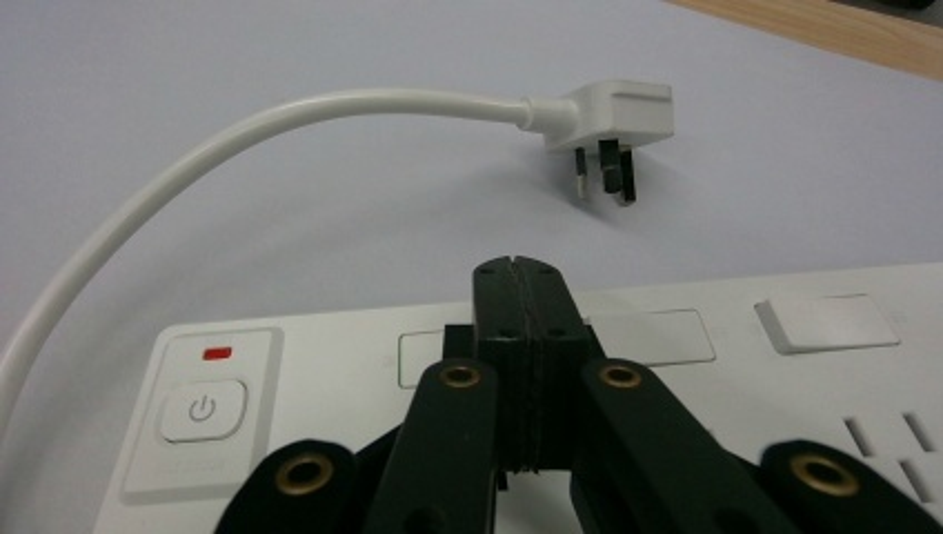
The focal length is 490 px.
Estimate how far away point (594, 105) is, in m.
0.148
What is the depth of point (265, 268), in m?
0.162
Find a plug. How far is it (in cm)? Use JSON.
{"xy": [614, 116], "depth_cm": 14.6}
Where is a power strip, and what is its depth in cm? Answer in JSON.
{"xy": [795, 357], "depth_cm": 11.0}
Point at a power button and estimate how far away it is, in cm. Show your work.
Position in the image: (205, 408)
Edges: (165, 411), (243, 411)
Size in pixels = 243 - 165 = 78 px
Actual size ~ 1.7 cm
Distance = focal length * actual size / size in pixels = 490 * 1.7 / 78 = 10.7 cm
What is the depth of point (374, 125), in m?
0.203
